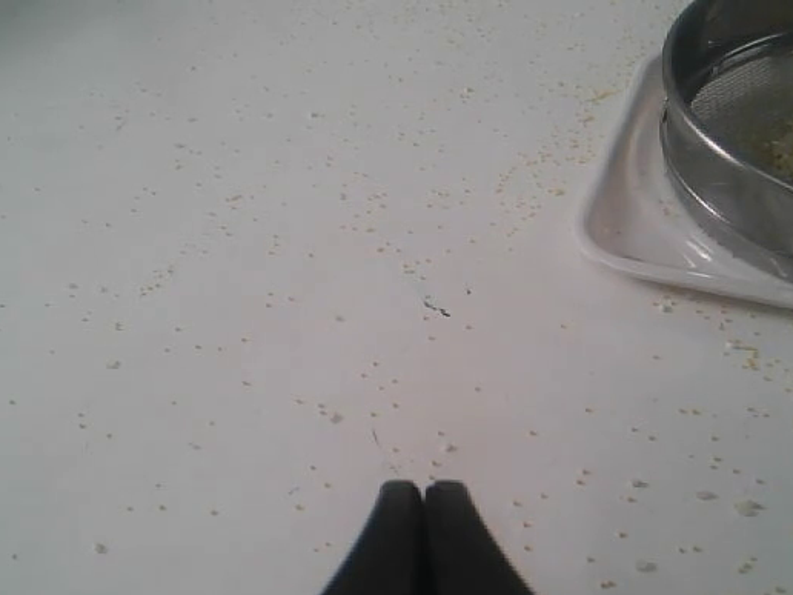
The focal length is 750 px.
Looking at the wrist camera feed, what's the up/down separation between the sieve and the gripper's pointing line? Answer in a sentence.
For the arm to point straight at the sieve, its up/down shift in the gripper's own frame is 6.4cm up.
Work out how far left or right the white tray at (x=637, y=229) is from the claw. Answer in a sentence.
The TCP must translate sideways to align with the white tray, by 10.1cm to the right.
Estimate the distance between the camera and the white tray. Answer in a sentence.
The range from the camera to the white tray is 34.4cm.
